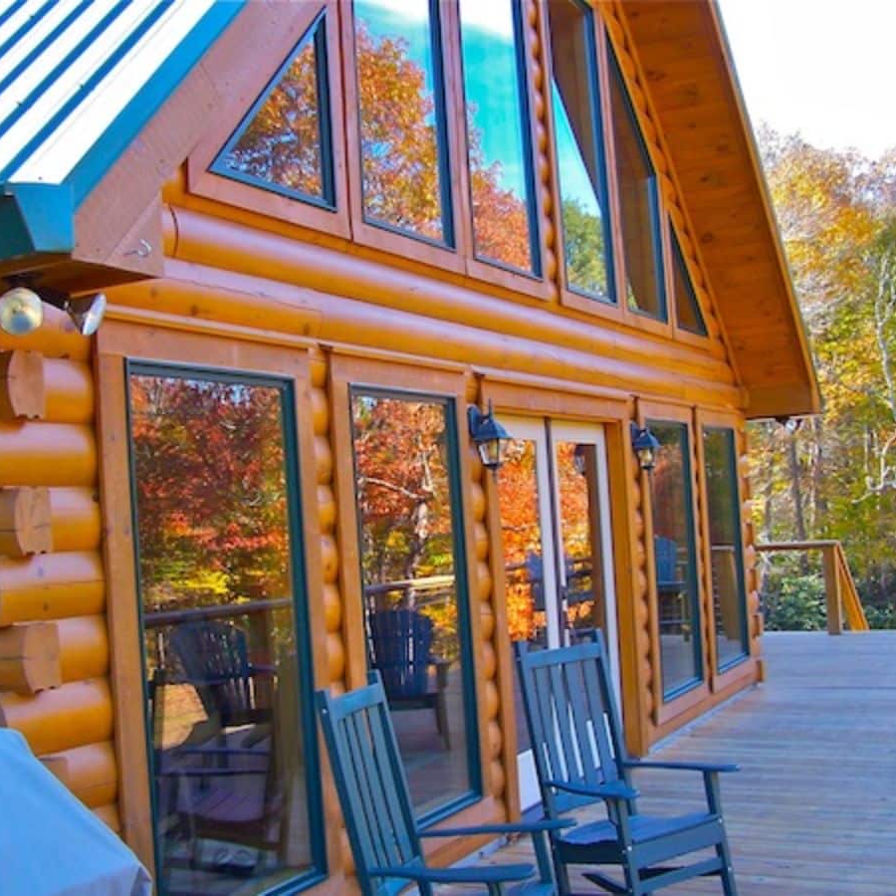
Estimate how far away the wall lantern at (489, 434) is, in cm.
569.1
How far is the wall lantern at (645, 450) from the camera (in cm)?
780.1
